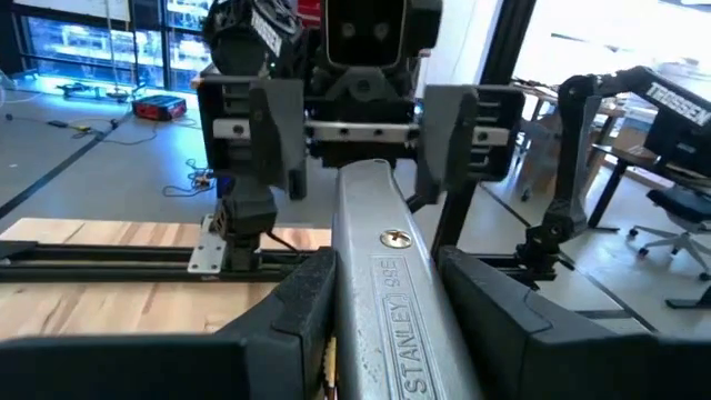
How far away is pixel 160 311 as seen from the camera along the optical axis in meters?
0.526

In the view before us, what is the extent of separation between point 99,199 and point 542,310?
297.0 cm

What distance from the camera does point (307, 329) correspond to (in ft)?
0.202

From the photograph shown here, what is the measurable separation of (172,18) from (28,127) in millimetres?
1842

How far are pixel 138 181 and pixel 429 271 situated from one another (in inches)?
124.92

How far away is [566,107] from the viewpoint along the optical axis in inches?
25.14

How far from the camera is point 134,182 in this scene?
8.947ft

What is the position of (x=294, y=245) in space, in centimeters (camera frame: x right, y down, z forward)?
(-13.0, 8.5, 74.3)

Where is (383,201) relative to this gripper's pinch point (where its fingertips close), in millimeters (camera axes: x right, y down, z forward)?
(-1, -20, 17)

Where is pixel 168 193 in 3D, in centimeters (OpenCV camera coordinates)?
(-141.1, -7.3, 266.0)

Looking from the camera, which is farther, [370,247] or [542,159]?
[542,159]

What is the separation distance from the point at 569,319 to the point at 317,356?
0.048 m

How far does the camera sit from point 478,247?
109.74 inches

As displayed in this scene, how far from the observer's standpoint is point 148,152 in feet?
10.714

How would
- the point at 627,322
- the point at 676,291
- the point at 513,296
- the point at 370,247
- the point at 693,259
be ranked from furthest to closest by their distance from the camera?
the point at 693,259
the point at 676,291
the point at 627,322
the point at 370,247
the point at 513,296

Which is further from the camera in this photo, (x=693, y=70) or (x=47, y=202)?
(x=693, y=70)

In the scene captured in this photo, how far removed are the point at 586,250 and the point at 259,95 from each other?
3597 mm

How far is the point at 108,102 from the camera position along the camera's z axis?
13.859 ft

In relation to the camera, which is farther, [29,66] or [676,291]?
[29,66]

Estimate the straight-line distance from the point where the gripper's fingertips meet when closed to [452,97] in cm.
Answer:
11.3

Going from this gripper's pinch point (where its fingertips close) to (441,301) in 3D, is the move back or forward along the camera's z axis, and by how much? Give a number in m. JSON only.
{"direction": "back", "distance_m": 0.026}

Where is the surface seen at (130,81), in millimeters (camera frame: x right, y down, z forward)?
(-2714, -1455, 4247)

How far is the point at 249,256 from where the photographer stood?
0.599m

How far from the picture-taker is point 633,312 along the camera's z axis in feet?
7.736

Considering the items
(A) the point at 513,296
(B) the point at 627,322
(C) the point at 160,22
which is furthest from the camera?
(C) the point at 160,22

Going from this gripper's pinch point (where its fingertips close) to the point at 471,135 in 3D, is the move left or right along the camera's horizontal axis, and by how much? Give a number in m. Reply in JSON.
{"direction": "right", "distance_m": 0.050}

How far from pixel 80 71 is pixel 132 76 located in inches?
22.43
